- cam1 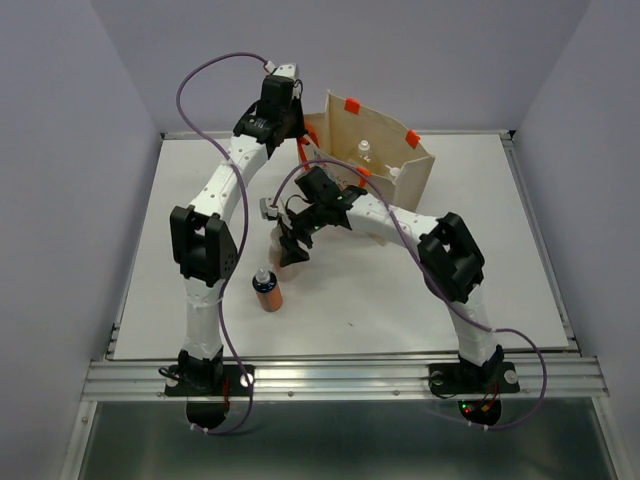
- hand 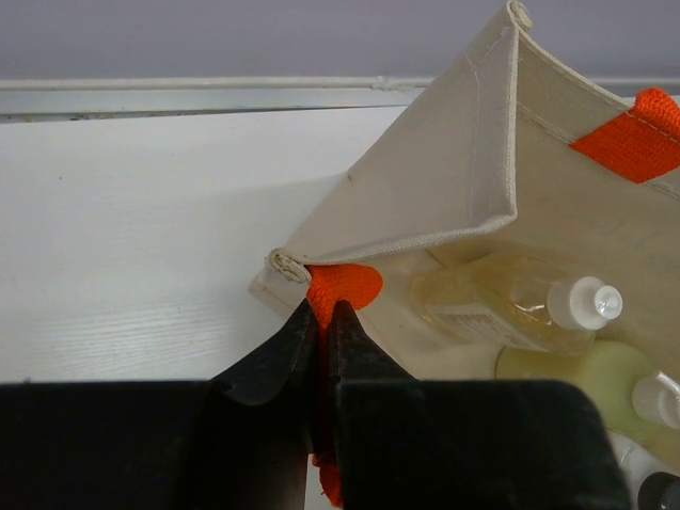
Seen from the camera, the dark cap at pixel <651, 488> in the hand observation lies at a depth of 235 mm.
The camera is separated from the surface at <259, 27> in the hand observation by 335 mm.
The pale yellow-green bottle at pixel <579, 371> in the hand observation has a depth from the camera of 305 mm.
